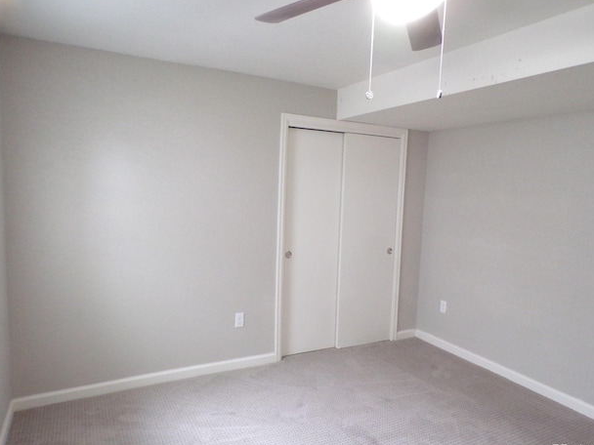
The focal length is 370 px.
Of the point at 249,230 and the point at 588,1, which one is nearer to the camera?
the point at 588,1

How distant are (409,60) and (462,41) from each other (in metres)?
0.39

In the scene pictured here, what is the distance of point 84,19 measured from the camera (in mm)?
1963

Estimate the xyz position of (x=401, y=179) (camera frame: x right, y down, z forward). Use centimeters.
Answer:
(102, -43, 364)

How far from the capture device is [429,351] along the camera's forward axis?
350 centimetres

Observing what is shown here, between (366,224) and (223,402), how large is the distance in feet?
6.40

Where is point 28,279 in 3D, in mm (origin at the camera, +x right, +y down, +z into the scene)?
(-1679, 358, 2365)

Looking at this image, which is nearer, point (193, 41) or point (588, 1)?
point (588, 1)

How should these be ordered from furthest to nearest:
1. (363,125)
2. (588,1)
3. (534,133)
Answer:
(363,125), (534,133), (588,1)

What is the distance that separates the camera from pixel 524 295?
2.91 meters

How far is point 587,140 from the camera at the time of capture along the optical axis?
2504 mm

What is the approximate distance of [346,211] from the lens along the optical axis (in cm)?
342

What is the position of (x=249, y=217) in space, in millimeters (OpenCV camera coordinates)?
(-378, -43, 2991)

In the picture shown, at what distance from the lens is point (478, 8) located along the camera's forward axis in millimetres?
1661

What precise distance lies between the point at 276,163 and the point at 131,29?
1362mm

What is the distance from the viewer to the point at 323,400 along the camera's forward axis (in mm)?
2622

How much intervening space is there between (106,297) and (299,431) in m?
1.55

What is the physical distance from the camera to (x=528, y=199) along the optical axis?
2868 millimetres

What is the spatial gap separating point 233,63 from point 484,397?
3.01m

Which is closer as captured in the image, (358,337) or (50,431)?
(50,431)

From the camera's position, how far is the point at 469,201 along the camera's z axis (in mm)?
3339

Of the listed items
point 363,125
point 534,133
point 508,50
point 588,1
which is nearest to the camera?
point 588,1

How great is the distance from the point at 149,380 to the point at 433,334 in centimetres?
262
